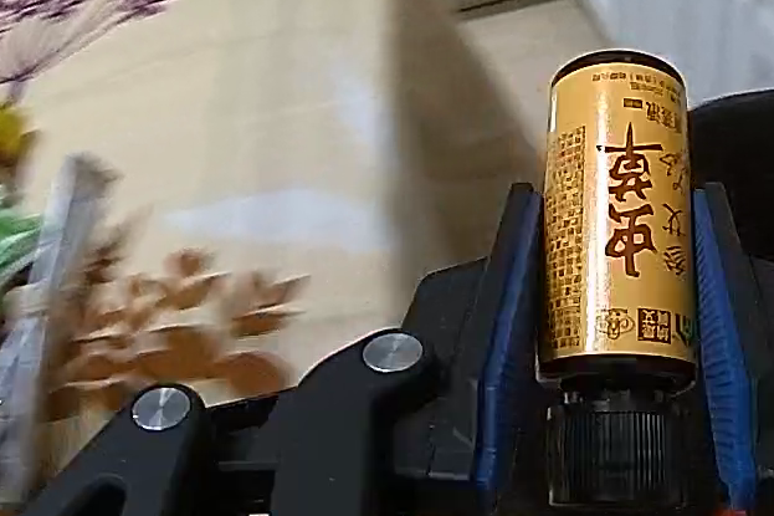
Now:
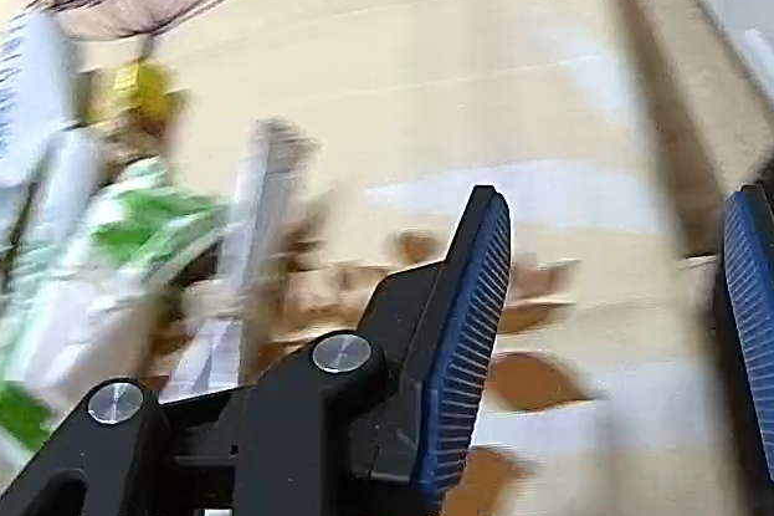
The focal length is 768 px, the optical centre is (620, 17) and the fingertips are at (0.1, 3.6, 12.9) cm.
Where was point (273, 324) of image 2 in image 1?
[76, 324]
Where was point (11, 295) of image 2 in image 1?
out of view
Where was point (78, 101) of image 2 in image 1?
out of view
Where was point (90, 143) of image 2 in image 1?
out of view
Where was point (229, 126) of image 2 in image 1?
[66, 160]
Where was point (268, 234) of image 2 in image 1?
[73, 250]
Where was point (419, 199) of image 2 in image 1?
[201, 222]
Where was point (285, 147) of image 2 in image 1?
[90, 178]
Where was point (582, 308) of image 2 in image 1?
[307, 317]
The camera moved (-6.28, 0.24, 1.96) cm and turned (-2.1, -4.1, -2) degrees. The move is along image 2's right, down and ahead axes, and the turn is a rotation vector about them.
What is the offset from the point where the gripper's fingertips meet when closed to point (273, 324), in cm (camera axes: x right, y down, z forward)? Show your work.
Same point in image 1: (76, 324)
Lens distortion: too large to triangulate
Depth: about 16.3 cm
Right of the camera: about -8.5 cm
Down from the camera: about 7.5 cm
From the fingertips = (right, down, depth) - fingertips = (-8.5, 7.5, 16.3) - (0.1, 3.6, 12.9) = (-8.6, 3.9, 3.4) cm
Would the fingertips close on that exact spot? no
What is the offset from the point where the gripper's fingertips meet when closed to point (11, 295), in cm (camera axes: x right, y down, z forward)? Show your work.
Same point in image 1: out of view, so can't triangulate
Depth: about 14.7 cm
Right of the camera: about -16.4 cm
Down from the camera: about 7.5 cm
From the fingertips = (right, down, depth) - fingertips = (-16.4, 7.5, 14.7) - (0.1, 3.6, 12.9) = (-16.5, 3.9, 1.8) cm
Would the fingertips close on that exact spot? no
